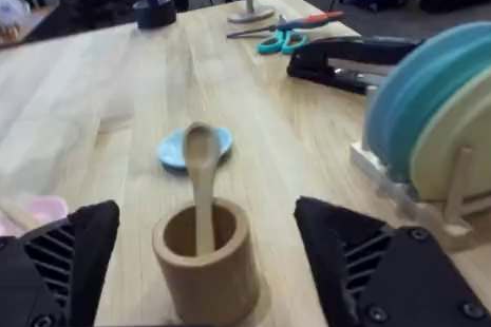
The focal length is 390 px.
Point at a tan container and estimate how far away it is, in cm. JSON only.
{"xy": [204, 264], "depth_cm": 20.2}
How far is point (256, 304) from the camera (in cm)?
24.1
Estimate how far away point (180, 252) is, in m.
0.245
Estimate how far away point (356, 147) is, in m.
0.328
